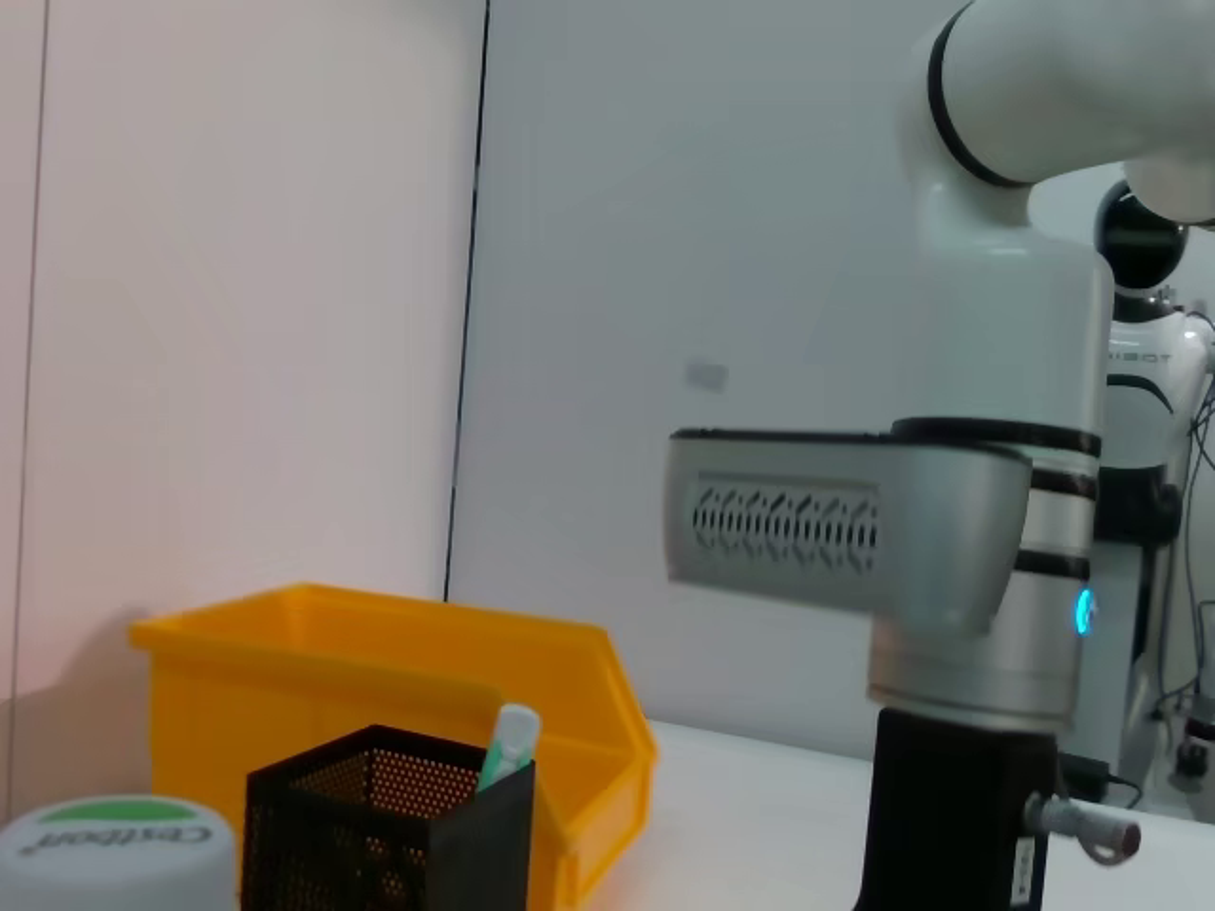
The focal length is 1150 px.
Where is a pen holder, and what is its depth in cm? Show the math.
Pixel: (373, 820)
Edges: (245, 818), (530, 818)
Size in the image = 530 - 245 = 285 px
Physical size ~ 9.5 cm
Depth = focal length * physical size / size in the image = 1150 * 9.5 / 285 = 38.3 cm
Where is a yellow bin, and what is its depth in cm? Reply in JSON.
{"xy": [272, 674], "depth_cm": 50.4}
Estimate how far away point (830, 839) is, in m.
0.66
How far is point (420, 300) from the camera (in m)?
0.85
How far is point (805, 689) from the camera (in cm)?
84.4
